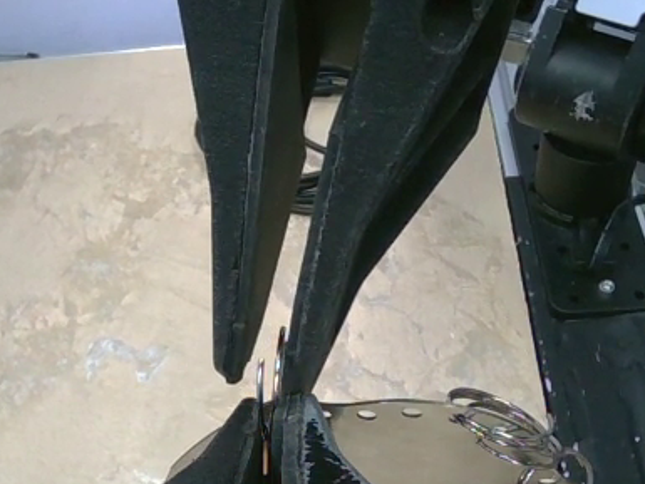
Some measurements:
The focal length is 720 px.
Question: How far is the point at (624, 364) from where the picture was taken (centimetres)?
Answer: 42.7 cm.

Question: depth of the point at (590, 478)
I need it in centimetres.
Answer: 37.5 cm.

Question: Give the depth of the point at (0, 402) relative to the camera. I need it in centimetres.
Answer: 45.7 cm.

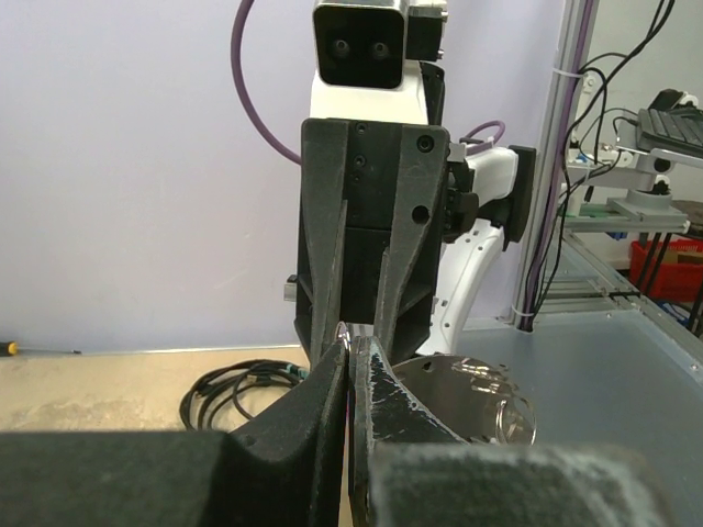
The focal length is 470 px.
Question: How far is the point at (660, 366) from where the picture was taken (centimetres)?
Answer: 71.7 cm.

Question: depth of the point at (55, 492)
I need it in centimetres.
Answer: 3.2 cm.

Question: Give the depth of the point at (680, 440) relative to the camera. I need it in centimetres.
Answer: 57.9 cm.

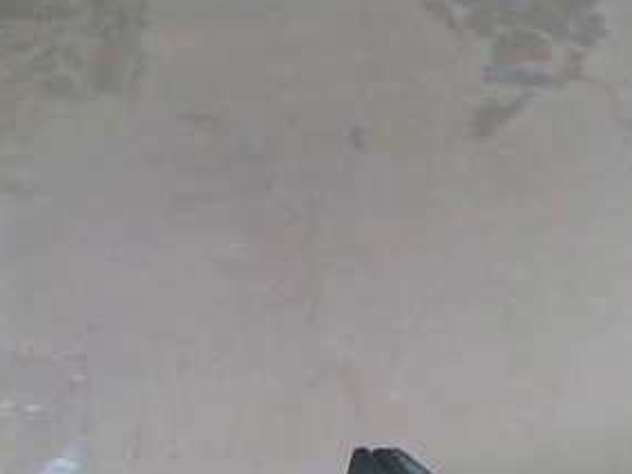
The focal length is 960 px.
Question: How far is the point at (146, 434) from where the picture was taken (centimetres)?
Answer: 36.5 cm.

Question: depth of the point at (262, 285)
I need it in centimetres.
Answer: 39.5 cm.

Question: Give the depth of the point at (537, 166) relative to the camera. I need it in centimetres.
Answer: 44.0 cm.

